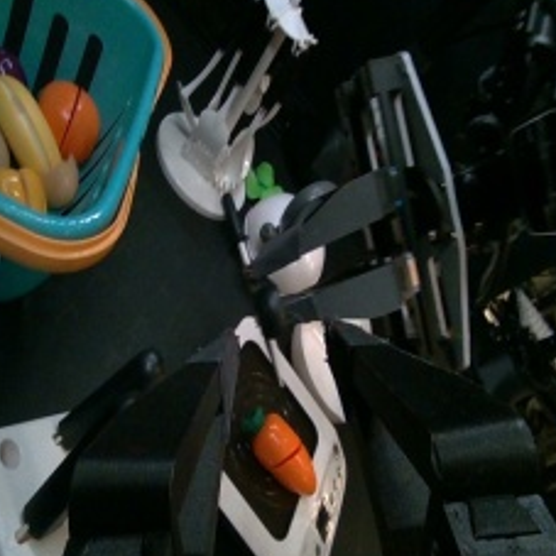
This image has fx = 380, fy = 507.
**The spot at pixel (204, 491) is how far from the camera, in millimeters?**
107 millimeters

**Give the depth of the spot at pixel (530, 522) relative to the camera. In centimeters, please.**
7.0 centimeters

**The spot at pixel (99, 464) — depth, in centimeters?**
7.2 centimeters

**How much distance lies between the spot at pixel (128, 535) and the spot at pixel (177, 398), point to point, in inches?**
1.1 inches

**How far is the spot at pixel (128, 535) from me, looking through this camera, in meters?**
0.069 meters

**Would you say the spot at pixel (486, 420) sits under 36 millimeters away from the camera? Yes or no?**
no

